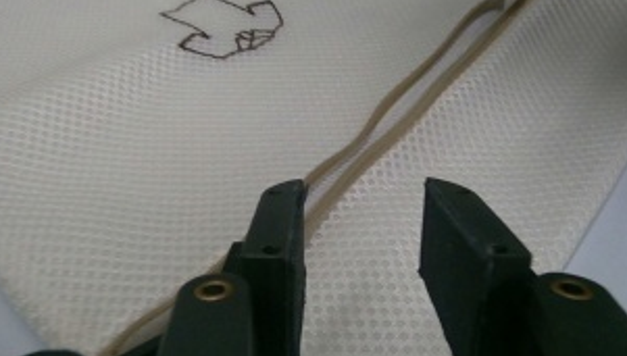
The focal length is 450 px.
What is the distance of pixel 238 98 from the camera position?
8.03 inches

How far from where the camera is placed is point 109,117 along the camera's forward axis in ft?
0.646

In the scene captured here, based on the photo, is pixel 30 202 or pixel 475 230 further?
pixel 30 202

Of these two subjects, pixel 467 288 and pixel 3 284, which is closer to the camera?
pixel 467 288

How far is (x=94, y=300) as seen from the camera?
142 mm

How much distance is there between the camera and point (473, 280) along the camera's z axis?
0.077m

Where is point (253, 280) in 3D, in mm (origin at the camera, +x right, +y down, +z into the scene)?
(-10, 17, 73)

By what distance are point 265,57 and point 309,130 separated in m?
0.056

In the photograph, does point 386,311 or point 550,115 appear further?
point 550,115

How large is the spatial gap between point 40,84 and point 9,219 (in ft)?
0.252

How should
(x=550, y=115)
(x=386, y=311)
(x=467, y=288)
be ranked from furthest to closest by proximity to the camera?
(x=550, y=115)
(x=386, y=311)
(x=467, y=288)

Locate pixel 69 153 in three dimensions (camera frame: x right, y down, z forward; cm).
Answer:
(-9.9, -1.0, 18.4)

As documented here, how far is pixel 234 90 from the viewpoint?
20.8cm

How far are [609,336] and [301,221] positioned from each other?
0.055 m

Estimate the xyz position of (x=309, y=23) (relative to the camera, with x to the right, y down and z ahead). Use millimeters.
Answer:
(-2, -81, 241)

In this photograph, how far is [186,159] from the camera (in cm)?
18.1

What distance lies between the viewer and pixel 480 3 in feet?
0.803

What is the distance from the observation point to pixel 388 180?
172 mm

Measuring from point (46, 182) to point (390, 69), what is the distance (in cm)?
15.5

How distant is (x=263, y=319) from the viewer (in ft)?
0.243

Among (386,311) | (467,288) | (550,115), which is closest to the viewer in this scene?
(467,288)

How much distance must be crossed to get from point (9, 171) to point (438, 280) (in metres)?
0.170
